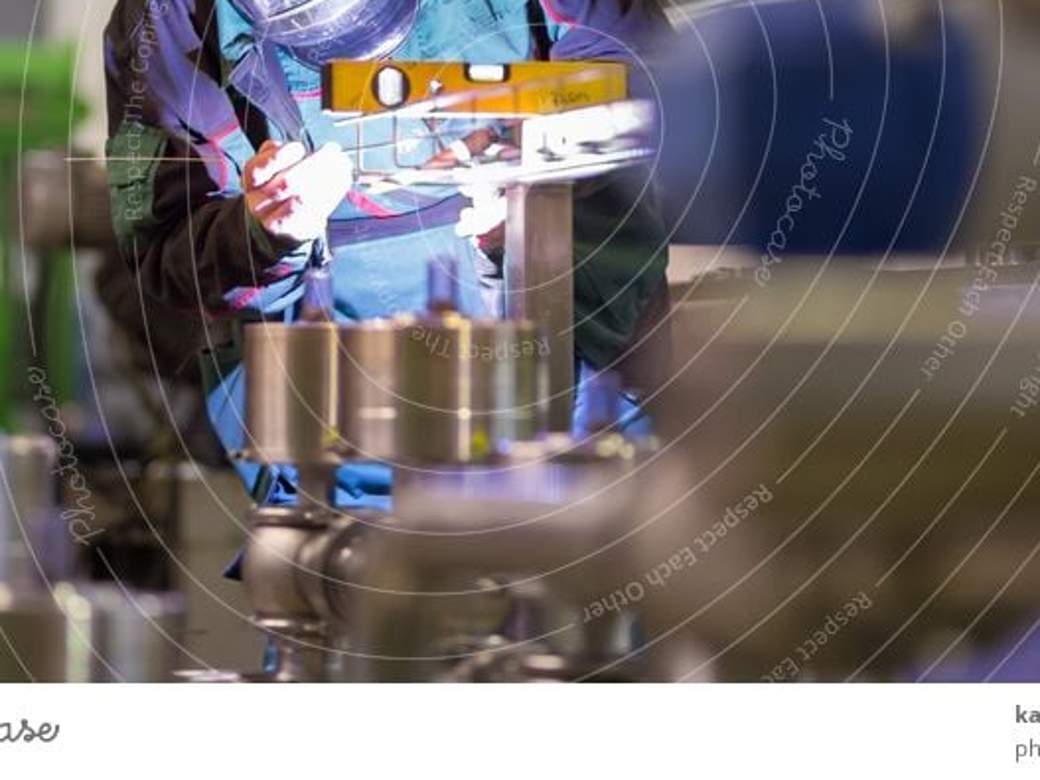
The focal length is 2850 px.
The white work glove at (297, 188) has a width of 0.12 metres.
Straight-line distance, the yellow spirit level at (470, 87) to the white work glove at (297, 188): 0.21 metres.
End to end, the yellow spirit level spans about 0.32 metres.
